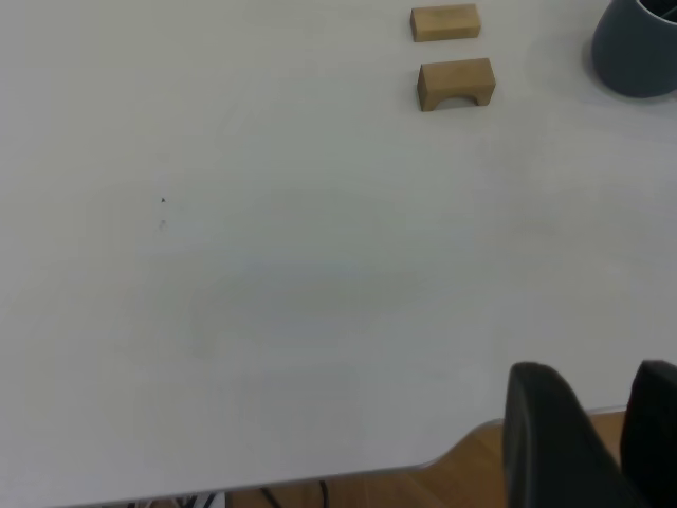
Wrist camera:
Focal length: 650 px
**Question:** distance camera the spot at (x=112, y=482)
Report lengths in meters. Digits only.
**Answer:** 0.444

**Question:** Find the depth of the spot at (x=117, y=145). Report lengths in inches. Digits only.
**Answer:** 22.0

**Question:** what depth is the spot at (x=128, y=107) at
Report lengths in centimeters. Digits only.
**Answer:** 57.7

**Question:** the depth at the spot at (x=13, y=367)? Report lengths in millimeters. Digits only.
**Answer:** 476

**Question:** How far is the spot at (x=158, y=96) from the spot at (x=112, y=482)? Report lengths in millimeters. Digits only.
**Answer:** 328

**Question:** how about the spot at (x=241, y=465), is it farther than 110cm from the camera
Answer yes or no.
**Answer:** no

